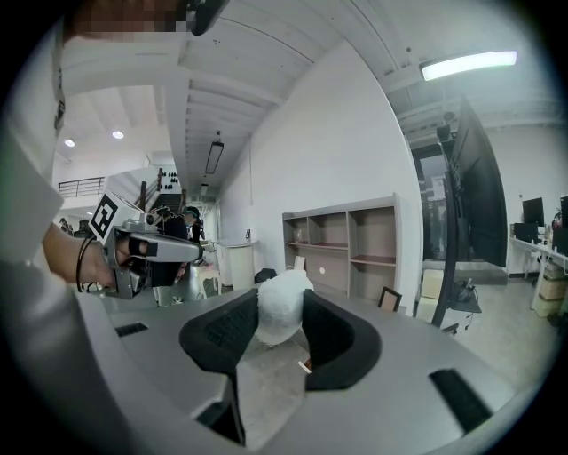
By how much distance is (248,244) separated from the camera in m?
1.51

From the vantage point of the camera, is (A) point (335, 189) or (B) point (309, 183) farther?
(B) point (309, 183)

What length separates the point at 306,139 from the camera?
1.09m

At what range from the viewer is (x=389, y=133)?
56.3 cm

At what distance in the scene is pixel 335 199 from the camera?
91.2cm

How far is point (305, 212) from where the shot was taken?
1.15 metres

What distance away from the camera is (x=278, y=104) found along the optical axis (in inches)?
52.70

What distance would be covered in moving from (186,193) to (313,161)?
5.00 m

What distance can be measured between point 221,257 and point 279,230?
3.799 feet

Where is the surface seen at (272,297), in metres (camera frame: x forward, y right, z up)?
(0.095, -0.009, -0.056)

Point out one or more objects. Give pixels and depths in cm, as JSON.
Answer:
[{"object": "small white fuzzy ball", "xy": [281, 307], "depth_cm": 9.2}]

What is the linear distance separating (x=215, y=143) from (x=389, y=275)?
2592mm

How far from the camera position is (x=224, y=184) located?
395.0 cm

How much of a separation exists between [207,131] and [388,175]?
2.65m

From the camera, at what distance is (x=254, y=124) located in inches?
75.68

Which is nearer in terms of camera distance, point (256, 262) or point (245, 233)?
point (256, 262)

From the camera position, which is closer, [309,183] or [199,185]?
[309,183]

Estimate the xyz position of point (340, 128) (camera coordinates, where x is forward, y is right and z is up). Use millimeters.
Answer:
(813, 406, 702)
